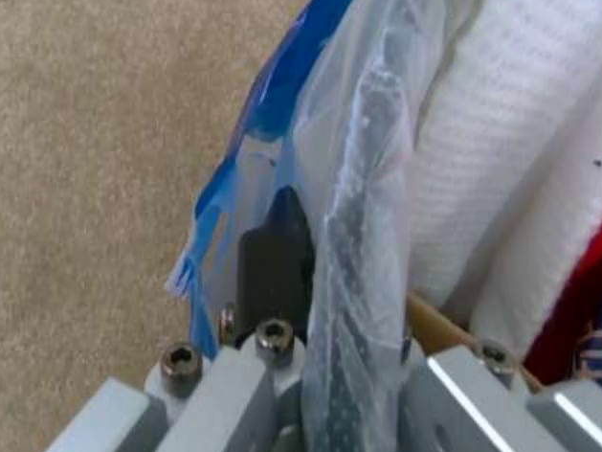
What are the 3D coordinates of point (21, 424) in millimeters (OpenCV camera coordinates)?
(-204, 109, 324)

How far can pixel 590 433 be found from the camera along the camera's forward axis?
8.0 centimetres

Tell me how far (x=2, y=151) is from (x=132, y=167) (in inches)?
4.37

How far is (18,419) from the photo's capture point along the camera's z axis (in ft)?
1.064

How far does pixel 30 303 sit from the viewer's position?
0.351 metres

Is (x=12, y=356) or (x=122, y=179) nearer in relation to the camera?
(x=12, y=356)

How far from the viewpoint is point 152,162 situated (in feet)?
1.349

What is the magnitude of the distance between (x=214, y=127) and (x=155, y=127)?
0.055m

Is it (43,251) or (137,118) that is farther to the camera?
(137,118)

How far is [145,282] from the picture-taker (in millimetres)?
377

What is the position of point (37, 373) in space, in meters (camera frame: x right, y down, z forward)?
(-0.199, 0.084, 0.337)

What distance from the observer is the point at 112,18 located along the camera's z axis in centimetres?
44.7

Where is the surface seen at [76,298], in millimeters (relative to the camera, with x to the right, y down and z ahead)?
(-180, 43, 360)

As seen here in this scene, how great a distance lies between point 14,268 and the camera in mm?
355

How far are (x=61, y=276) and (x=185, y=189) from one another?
0.116 m

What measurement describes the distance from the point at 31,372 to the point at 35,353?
11 millimetres

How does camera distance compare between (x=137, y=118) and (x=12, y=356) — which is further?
(x=137, y=118)

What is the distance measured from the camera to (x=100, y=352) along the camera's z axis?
0.352 meters

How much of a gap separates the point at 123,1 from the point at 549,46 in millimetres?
434

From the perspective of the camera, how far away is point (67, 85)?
414 millimetres

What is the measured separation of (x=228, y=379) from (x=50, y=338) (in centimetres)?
32.2
